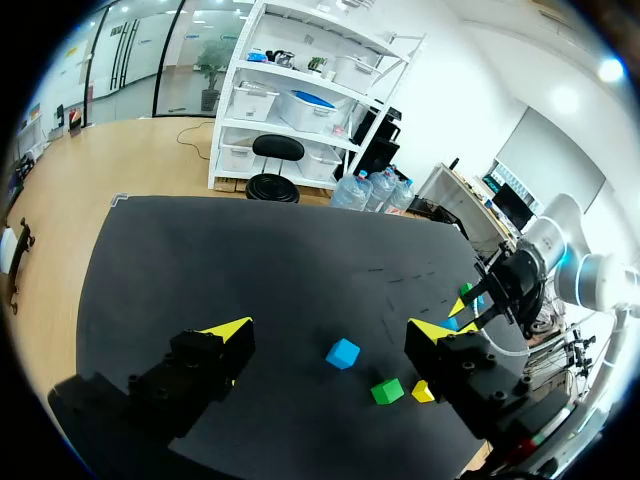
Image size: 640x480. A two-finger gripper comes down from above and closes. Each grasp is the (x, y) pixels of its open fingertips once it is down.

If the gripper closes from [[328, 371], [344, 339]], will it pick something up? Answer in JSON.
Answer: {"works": true}

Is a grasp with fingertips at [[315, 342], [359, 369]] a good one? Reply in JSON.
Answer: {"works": true}

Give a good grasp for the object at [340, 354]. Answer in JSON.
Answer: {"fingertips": [[323, 345], [354, 365]]}

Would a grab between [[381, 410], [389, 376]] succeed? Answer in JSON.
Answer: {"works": true}

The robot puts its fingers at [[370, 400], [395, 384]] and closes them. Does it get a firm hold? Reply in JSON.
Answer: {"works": true}

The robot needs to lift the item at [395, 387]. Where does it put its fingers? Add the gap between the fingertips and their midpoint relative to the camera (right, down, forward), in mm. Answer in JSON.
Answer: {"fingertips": [[360, 395], [403, 386]], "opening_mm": 82, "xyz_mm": [79, 215, 247]}

